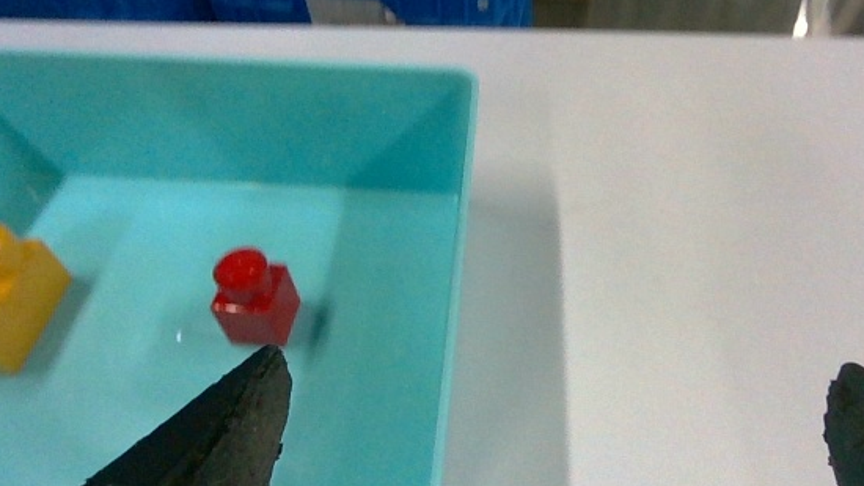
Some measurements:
is the small glossy red plastic block at <256, 304> right of my fingertips? Return JSON. Answer: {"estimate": false}
Would a person carrying the small glossy red plastic block at <256, 304> over to the one-stud toy block at <25, 277> have to move it toward the right or the left side of the photo? Return JSON. Answer: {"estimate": "left"}
